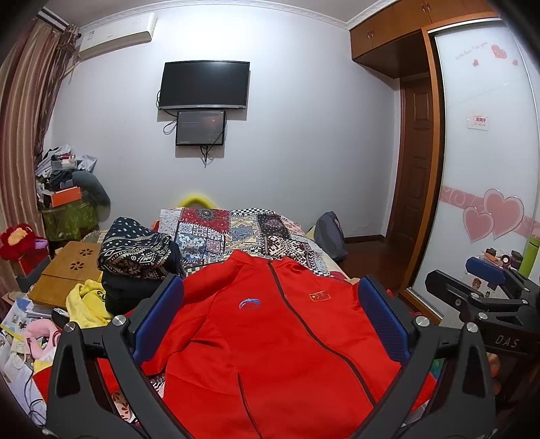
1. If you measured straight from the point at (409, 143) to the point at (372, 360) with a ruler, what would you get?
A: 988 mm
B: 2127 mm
B: 2127 mm
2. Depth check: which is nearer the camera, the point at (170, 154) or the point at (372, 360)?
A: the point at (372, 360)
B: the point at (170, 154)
A: the point at (372, 360)
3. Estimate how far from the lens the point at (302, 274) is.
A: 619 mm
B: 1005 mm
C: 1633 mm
A: 619 mm
